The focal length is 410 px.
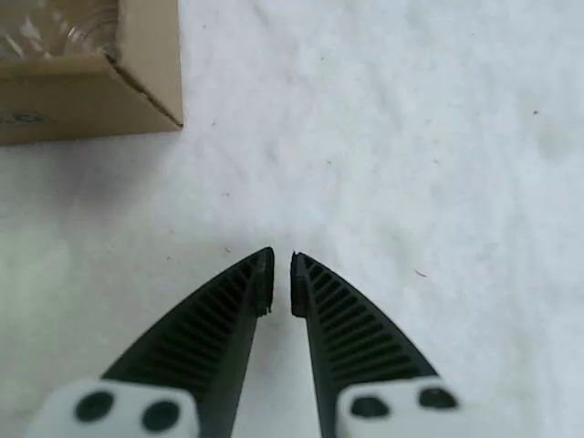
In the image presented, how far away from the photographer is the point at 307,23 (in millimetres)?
171

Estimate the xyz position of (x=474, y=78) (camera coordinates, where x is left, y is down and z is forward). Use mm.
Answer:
(-74, -54, 164)

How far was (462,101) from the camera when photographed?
0.537 ft

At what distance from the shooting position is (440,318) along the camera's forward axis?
0.508ft

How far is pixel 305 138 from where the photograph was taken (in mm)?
165

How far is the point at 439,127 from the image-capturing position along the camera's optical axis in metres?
0.16

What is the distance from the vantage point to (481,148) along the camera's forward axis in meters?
0.16

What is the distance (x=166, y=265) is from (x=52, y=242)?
1.87 inches

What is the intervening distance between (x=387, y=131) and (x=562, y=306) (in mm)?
92

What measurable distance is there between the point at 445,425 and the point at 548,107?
141mm

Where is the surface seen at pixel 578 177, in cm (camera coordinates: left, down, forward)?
(-11.2, -1.4, 15.9)

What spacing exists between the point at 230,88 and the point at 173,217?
0.06 m

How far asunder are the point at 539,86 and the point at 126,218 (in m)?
0.17

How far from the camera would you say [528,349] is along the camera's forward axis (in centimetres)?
15.3

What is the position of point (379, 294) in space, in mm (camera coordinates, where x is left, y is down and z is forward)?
(-35, 30, 157)

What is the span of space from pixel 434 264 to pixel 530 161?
0.179ft

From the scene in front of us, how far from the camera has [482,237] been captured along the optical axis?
15.8 cm

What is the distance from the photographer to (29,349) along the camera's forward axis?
0.530ft
